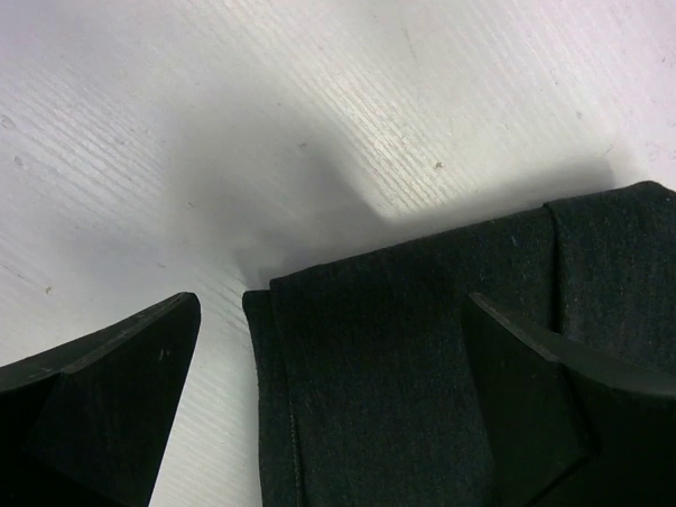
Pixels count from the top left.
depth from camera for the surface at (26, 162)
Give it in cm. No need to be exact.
15 centimetres, roughly.

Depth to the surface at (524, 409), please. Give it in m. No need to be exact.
The camera is 0.10 metres from the surface at (524, 409).

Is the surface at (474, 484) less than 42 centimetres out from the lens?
yep

